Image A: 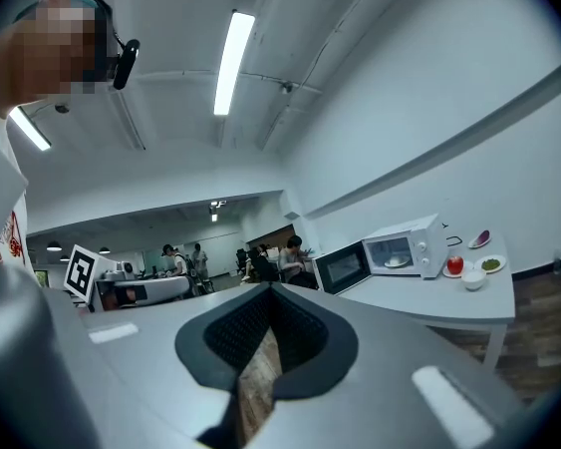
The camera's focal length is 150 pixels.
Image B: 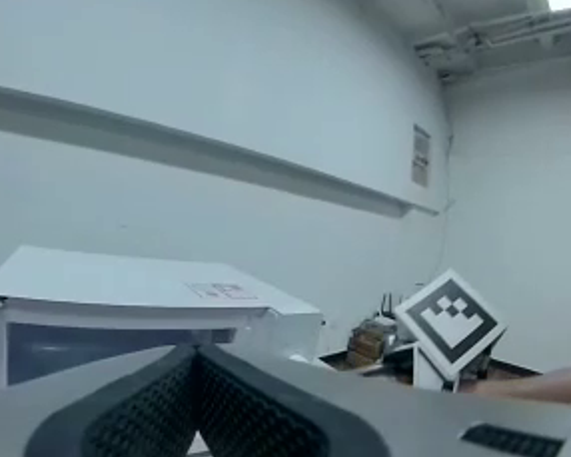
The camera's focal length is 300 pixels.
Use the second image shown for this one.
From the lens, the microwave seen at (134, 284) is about 0.4 m away.
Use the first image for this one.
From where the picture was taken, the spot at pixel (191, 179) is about 2.4 m away.
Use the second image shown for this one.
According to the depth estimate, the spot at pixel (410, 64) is 2.8 m from the camera.
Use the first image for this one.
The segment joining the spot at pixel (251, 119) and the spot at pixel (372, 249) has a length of 2.7 m.
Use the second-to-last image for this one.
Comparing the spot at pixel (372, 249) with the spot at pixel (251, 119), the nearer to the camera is the spot at pixel (372, 249).
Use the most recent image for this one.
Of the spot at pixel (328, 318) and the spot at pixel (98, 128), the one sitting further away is the spot at pixel (328, 318).
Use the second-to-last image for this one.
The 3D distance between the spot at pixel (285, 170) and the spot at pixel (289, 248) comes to 1.8 m.
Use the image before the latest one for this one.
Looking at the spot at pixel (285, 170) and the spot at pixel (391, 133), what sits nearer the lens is the spot at pixel (391, 133).
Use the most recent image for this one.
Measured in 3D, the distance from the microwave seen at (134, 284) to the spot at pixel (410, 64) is 3.3 m.
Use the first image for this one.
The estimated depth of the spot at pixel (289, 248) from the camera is 2.3 m.
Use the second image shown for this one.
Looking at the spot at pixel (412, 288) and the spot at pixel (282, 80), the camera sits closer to the spot at pixel (282, 80).
